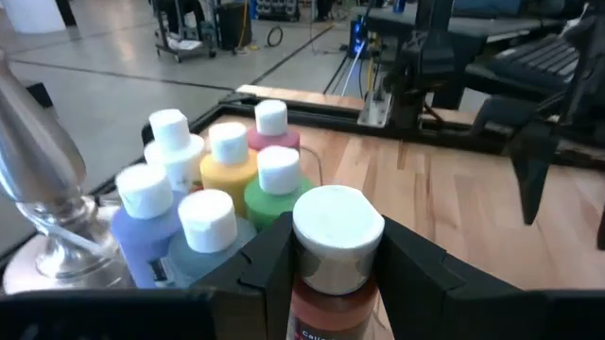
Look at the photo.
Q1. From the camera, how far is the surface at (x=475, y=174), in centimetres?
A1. roughly 47.5 centimetres

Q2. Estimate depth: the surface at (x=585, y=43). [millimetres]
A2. roughly 278 millimetres

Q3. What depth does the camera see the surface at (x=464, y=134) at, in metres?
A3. roughly 0.532 metres

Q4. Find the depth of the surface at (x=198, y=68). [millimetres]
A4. roughly 3739 millimetres

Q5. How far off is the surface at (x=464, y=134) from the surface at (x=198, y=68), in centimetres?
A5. roughly 378.1 centimetres

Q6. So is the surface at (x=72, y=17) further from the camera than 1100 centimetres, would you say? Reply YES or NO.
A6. NO

